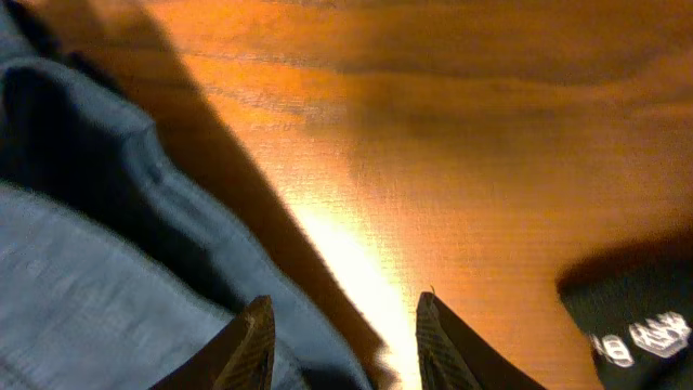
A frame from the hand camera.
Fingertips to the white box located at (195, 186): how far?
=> There isn't a white box in this view.
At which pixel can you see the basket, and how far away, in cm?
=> This photo doesn't show any basket.
Give a pixel on the blue cloth, and its distance along the optical axis in cm.
=> (88, 293), 15.8 centimeters
